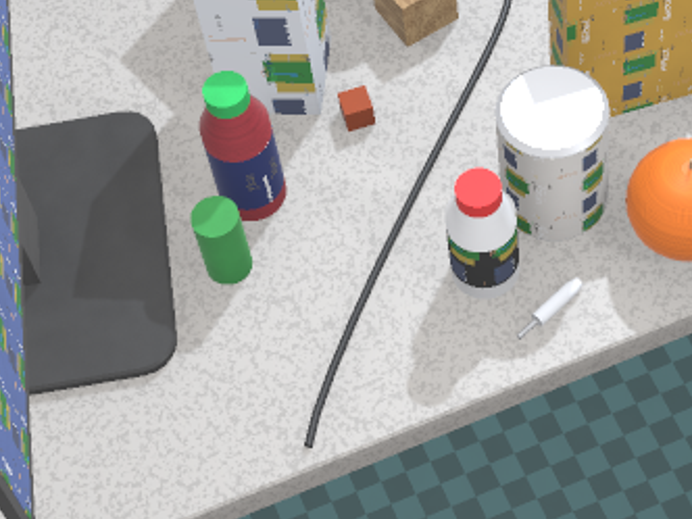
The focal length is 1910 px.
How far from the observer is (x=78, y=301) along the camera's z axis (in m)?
1.32

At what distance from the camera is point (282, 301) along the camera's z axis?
1.32 m

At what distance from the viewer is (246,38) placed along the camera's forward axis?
1322 mm

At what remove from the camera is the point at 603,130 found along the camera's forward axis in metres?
1.23

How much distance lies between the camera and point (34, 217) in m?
1.35

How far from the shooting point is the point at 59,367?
129.7 cm

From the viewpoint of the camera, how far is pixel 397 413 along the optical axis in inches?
49.71

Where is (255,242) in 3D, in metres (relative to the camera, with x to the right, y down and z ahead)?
(-0.064, -0.012, 1.343)

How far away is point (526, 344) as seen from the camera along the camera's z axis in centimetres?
127.9

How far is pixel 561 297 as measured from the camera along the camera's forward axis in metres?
1.28

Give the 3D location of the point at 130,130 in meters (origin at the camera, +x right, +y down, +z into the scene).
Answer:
(-0.158, -0.094, 1.393)
